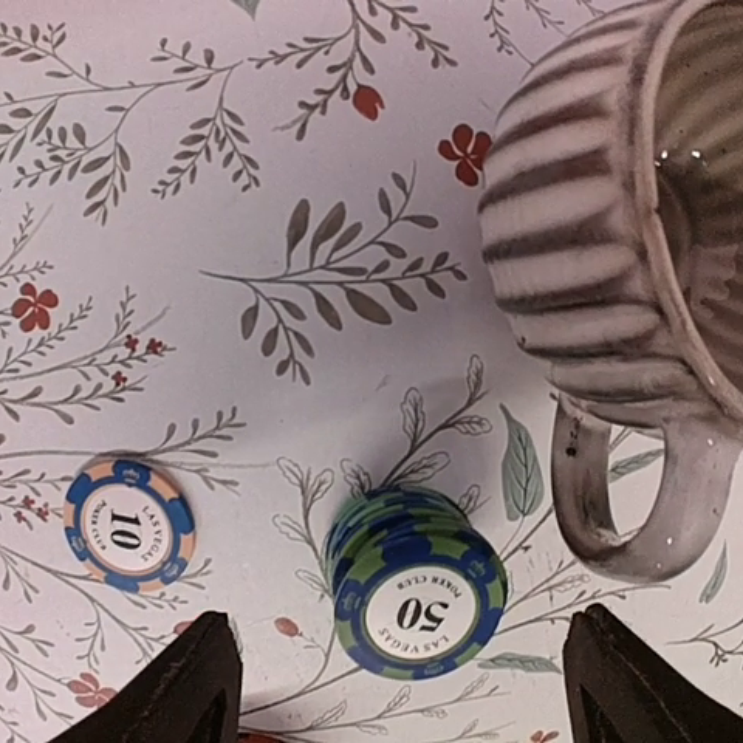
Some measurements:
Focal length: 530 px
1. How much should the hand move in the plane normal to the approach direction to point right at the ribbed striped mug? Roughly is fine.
Right 0.09 m, up 0.07 m
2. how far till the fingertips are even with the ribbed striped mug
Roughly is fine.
0.08 m
